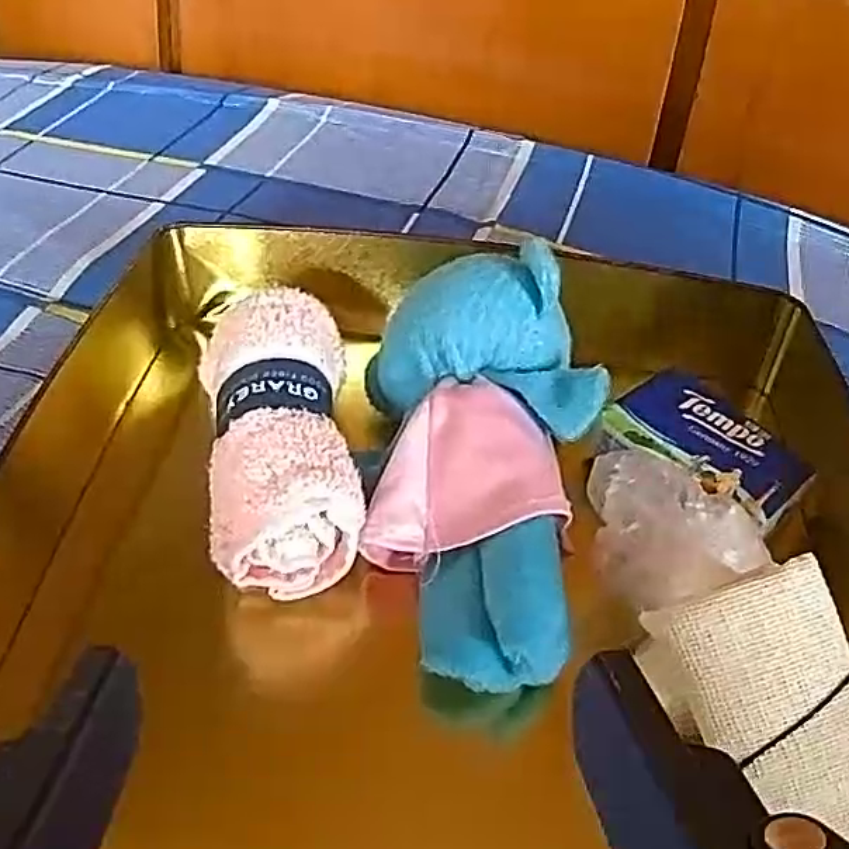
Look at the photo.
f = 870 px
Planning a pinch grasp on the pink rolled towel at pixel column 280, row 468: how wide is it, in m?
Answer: Probably around 0.042 meters.
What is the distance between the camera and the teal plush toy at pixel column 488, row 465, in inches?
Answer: Close to 10.0 inches.
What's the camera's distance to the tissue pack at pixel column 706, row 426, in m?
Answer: Approximately 0.291 meters.
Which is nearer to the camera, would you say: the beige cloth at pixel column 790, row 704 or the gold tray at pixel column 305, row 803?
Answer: That would be the beige cloth.
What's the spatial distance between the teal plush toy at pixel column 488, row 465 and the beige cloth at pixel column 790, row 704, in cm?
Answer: That's roughly 11.2 centimeters.
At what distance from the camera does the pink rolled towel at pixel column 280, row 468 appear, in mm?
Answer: 251 millimeters from the camera.
